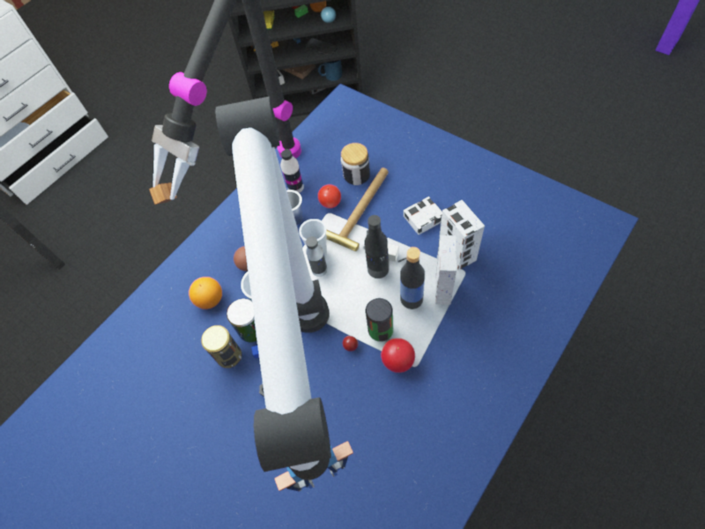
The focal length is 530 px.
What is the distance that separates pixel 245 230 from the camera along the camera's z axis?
793mm

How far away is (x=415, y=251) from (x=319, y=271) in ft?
1.064

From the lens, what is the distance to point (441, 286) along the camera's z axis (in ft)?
4.199

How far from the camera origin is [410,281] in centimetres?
124.0

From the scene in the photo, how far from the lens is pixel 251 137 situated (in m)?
0.834

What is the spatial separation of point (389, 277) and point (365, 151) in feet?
1.225

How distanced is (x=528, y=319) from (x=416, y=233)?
0.377 meters

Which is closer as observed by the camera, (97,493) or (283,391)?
(283,391)

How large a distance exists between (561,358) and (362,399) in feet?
3.785

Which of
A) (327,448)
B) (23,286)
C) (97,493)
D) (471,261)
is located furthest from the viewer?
(23,286)

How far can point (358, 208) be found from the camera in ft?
4.935

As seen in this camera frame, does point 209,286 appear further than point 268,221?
Yes

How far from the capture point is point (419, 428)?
1.214 meters

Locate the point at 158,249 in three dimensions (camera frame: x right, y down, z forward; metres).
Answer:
(-0.917, -0.073, 2.504)

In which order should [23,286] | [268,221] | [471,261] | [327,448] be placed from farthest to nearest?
[23,286], [471,261], [268,221], [327,448]

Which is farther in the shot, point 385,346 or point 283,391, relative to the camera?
point 385,346

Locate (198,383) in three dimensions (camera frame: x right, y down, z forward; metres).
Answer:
(-0.380, 0.293, 1.311)

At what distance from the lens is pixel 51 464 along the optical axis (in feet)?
4.072

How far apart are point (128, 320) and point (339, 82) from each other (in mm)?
1775

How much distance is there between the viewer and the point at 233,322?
1264 millimetres

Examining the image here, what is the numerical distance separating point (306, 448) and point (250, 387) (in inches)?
25.90

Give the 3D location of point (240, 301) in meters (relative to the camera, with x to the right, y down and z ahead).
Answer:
(-0.273, 0.091, 1.290)

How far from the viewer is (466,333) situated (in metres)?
1.319
